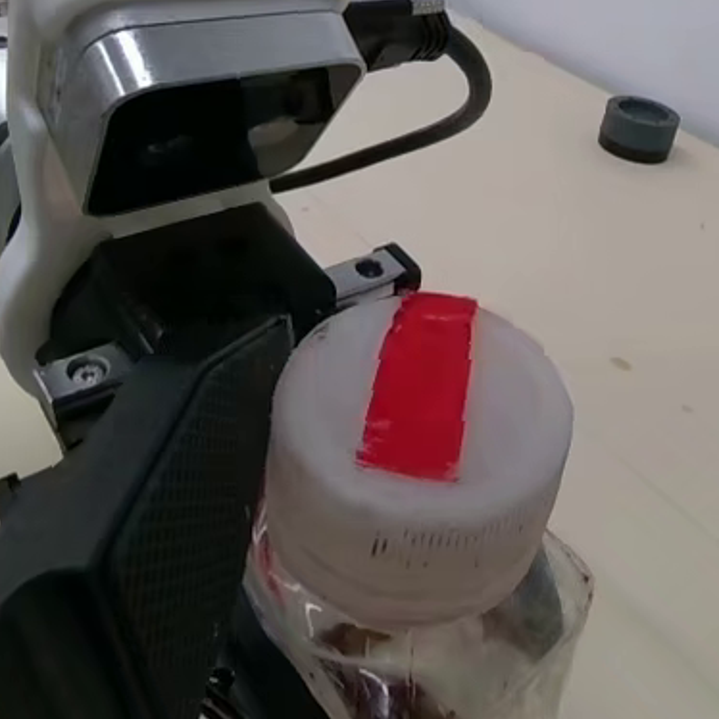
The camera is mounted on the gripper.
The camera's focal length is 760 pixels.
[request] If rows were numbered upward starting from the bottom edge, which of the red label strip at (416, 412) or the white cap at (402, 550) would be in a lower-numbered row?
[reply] The white cap
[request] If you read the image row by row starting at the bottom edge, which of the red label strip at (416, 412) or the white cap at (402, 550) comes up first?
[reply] The white cap
